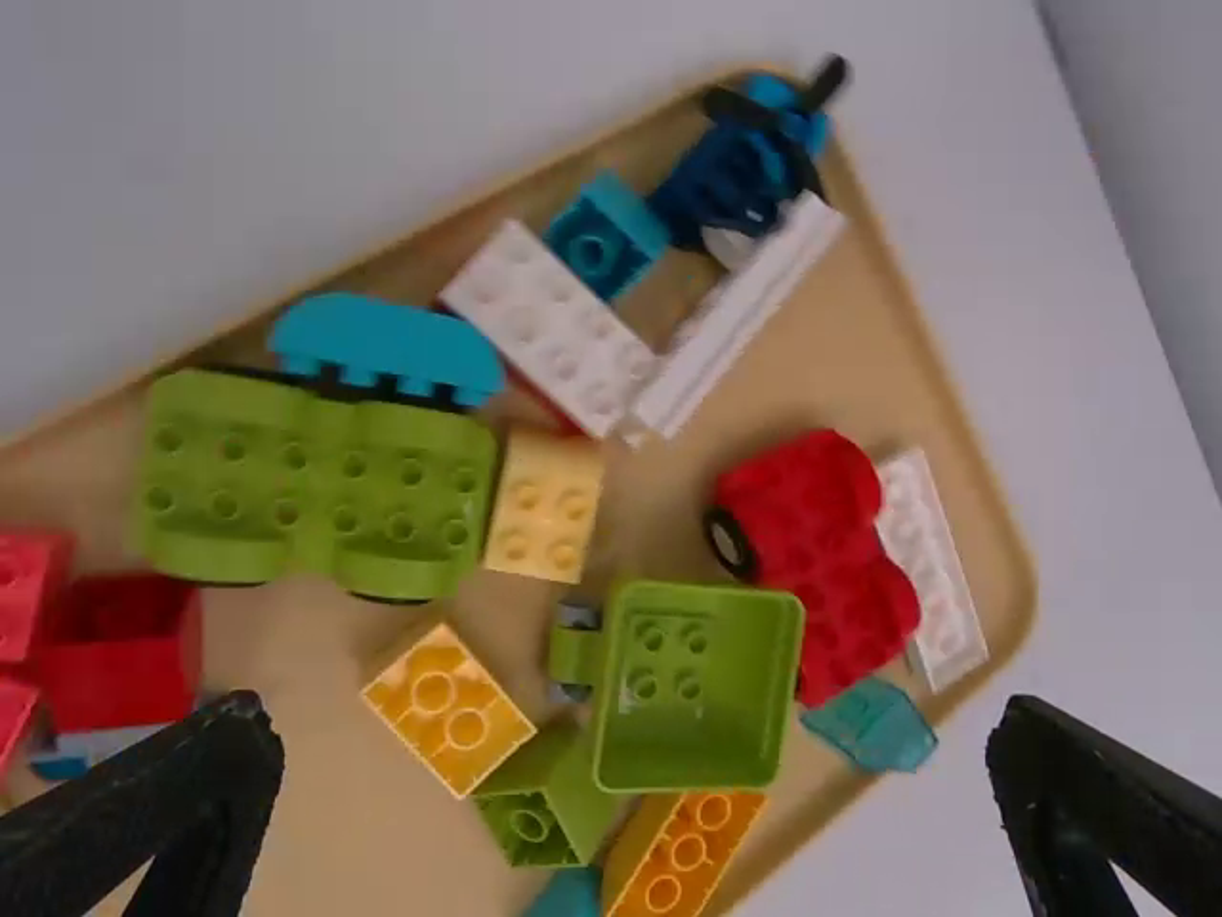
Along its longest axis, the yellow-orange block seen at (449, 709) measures 4.9cm.
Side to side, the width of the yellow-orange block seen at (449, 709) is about 3.3cm.
